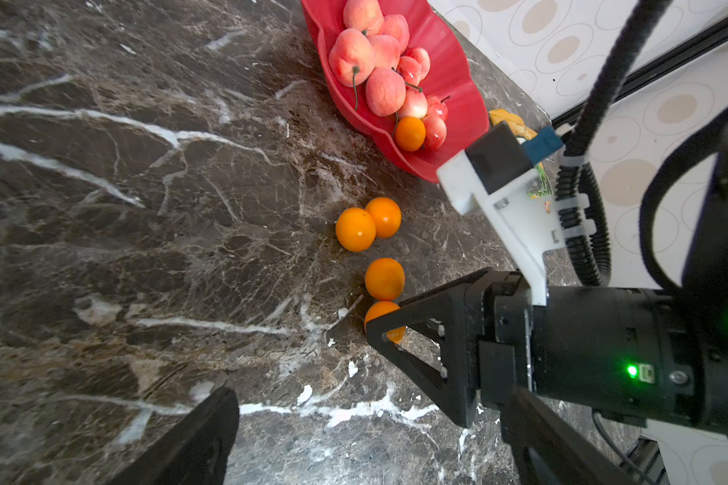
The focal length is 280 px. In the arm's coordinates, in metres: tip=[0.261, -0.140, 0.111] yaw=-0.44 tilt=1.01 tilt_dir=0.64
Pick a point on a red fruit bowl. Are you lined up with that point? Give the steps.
Red fruit bowl: at (447, 81)
Going straight down, the gripper lands at: (271, 386)
Offset right in the picture ≈ 0.172 m
Offset up in the picture ≈ 0.331 m
Picture right, in the arm's axes = (cos(yaw), sin(yaw)) = (cos(-0.44), sin(-0.44)) = (0.905, -0.426)
Picture up, in the arm's axes = (-sin(yaw), cos(yaw)) = (0.426, 0.905)
Move = offset right · picture right + offset up · picture up = 0.172 · (0.905, -0.426) + 0.331 · (0.426, 0.905) = (0.297, 0.226) m
Target = tip + move = (0.261, -0.140) + (0.297, 0.226) = (0.558, 0.086) m
Distance to move = √(0.297² + 0.226²) = 0.373 m
Lined up (within 0.02 m)? 0.373 ≥ 0.02, so no
